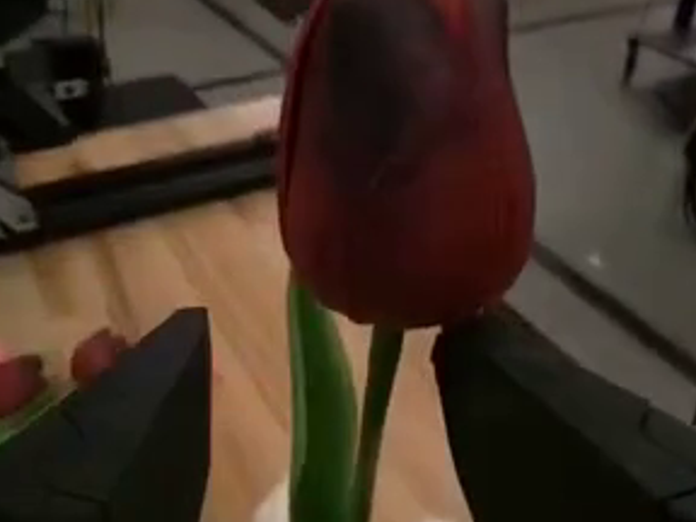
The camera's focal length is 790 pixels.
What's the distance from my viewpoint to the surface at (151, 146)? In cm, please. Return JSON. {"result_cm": 76.6}
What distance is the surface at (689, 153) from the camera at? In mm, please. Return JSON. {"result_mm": 2432}
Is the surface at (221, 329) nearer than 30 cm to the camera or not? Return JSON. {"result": false}
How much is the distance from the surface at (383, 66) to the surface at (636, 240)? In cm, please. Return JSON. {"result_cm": 223.1}
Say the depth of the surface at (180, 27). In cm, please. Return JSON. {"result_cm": 332.5}
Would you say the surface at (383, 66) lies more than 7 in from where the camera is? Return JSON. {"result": false}
